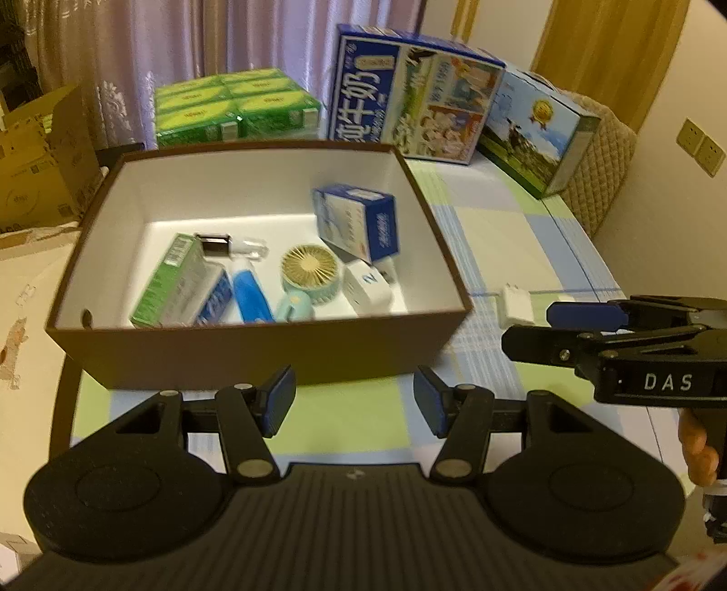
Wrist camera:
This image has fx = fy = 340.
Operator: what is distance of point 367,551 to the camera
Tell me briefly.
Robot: Depth: 40 millimeters.
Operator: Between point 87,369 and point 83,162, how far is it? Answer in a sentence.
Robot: I get 1034 millimeters.
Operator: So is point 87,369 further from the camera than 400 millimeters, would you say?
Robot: No
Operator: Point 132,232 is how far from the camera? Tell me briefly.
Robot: Estimated at 366 millimeters.
